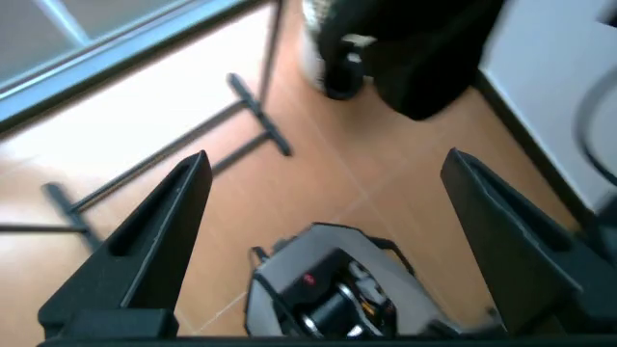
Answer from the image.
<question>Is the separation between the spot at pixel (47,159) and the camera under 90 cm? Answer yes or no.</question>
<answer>No.</answer>
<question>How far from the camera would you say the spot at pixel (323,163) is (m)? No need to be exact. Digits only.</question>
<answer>1.33</answer>
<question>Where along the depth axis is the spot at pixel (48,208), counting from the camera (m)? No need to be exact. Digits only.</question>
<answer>1.08</answer>
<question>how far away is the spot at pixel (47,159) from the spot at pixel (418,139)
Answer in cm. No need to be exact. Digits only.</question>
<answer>149</answer>
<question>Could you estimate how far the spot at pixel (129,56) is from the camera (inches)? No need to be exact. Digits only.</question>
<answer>47</answer>
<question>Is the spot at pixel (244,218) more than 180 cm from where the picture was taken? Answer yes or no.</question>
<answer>No.</answer>
